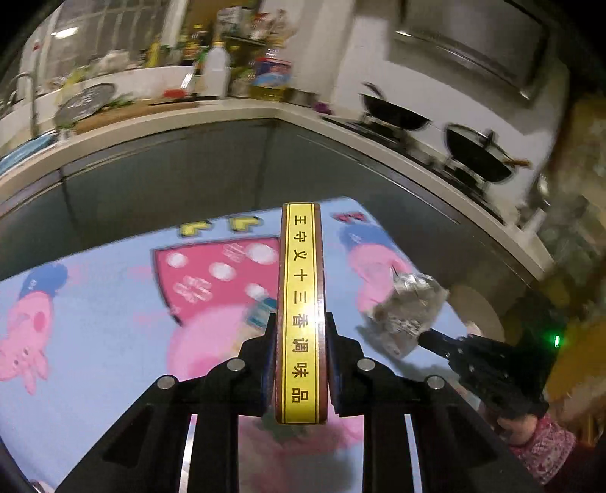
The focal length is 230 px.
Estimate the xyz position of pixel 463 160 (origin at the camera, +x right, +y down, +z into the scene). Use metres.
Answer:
(0.587, -0.356, 0.622)

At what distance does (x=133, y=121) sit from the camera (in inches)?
15.93

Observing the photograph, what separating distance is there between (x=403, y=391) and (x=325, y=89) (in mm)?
1384

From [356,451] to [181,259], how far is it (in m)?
0.346

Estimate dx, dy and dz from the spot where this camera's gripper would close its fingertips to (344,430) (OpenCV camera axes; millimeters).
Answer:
(52, 159, 79)

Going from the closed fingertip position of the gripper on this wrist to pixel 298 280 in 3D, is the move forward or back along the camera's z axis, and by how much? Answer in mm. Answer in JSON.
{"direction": "back", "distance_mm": 31}

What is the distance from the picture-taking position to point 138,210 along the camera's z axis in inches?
21.92

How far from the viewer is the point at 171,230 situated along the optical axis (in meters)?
0.349

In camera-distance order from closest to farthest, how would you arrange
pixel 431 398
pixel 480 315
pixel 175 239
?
1. pixel 431 398
2. pixel 175 239
3. pixel 480 315

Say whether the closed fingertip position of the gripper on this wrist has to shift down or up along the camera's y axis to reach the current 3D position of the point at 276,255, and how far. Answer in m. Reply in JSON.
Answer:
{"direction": "up", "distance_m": 0.043}

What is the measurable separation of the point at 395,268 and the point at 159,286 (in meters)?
0.403

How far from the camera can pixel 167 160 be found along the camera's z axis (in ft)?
1.823

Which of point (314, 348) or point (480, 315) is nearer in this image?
point (314, 348)

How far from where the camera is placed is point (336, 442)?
0.197 metres

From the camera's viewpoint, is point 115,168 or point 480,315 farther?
point 480,315

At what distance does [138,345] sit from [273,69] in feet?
3.657

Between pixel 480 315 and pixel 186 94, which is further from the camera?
pixel 186 94

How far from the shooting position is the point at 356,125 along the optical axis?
2.625 feet

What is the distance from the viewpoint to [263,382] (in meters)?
0.072

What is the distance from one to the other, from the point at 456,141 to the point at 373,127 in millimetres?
345

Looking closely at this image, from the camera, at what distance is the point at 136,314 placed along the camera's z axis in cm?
23.5

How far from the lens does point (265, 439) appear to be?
18.5cm

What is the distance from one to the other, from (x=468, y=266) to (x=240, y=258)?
710 mm

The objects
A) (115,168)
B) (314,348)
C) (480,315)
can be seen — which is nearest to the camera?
(314,348)

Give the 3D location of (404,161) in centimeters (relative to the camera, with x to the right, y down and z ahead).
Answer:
(32.3, -30.1, 61.2)

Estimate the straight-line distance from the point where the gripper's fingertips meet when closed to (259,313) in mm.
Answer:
131

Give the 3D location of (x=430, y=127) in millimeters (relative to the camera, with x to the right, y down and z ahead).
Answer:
(661, -667, 890)
